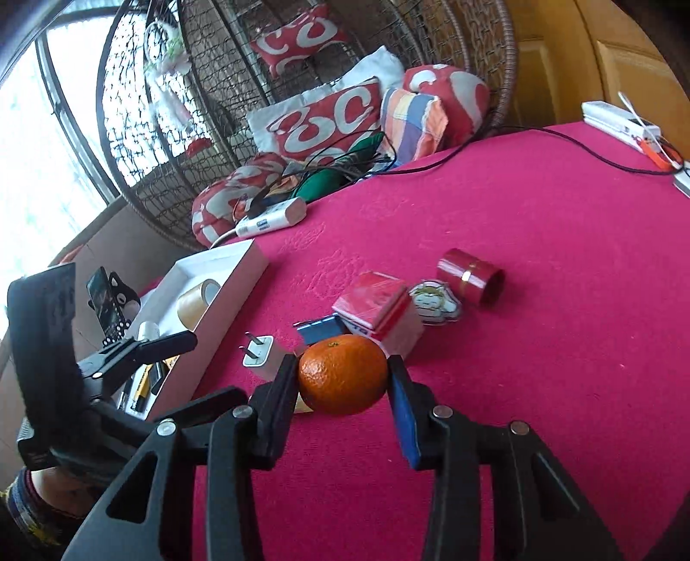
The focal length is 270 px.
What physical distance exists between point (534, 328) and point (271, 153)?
845mm

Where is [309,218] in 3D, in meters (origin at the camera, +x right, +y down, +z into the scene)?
(-0.050, -0.110, 0.385)

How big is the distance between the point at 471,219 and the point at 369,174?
7.90 inches

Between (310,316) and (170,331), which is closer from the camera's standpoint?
(310,316)

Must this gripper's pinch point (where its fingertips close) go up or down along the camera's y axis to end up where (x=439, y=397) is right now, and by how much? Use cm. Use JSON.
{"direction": "down", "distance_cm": 2.3}

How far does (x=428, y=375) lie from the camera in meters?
0.148

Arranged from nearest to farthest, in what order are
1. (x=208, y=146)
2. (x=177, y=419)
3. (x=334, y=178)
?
1. (x=177, y=419)
2. (x=334, y=178)
3. (x=208, y=146)

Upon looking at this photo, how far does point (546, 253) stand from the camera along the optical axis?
15.6 centimetres

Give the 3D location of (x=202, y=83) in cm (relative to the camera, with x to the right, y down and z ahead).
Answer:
(-49.5, -73.9, 62.2)

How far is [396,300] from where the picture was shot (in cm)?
14.0

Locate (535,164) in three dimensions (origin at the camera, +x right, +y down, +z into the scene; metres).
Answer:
(0.228, -0.150, 0.225)

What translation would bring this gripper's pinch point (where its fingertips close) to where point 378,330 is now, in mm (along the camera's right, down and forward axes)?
(17, -17, 6)

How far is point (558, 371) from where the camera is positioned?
4.13 inches

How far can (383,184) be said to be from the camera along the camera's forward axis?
0.350 meters

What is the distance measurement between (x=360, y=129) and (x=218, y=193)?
0.433 metres

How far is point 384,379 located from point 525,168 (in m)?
0.293

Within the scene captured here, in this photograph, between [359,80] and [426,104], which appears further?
[359,80]

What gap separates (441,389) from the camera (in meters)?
0.138

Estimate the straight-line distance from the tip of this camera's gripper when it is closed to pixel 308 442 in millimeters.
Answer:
69

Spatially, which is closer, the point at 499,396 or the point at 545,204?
the point at 499,396

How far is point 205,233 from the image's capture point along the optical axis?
507 millimetres

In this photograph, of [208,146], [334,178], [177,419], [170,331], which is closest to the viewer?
[177,419]

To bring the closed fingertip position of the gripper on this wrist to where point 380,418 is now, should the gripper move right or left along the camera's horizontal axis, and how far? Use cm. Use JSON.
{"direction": "right", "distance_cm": 2.1}

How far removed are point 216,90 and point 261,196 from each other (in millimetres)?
694

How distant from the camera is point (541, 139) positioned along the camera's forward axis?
0.251 metres

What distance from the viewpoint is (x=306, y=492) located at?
0.126m

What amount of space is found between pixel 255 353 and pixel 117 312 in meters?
0.442
